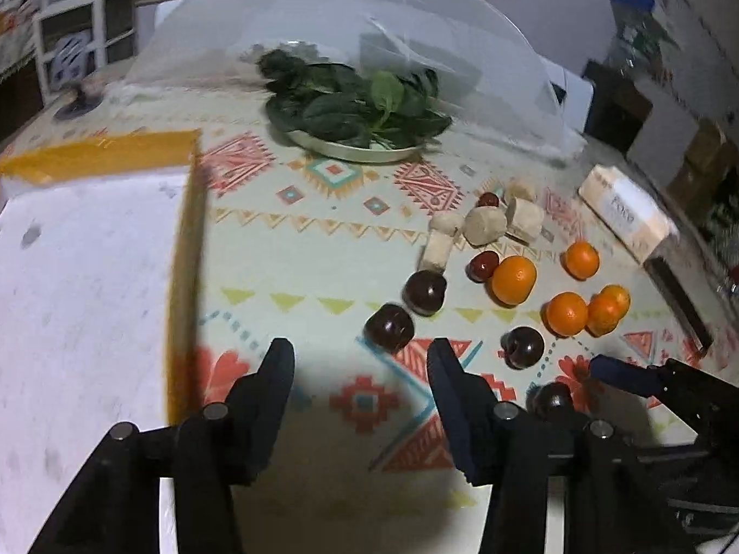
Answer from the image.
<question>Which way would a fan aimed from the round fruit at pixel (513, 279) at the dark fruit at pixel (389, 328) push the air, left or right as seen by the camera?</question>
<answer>left</answer>
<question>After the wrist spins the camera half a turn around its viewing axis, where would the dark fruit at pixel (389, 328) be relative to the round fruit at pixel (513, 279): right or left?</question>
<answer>right</answer>
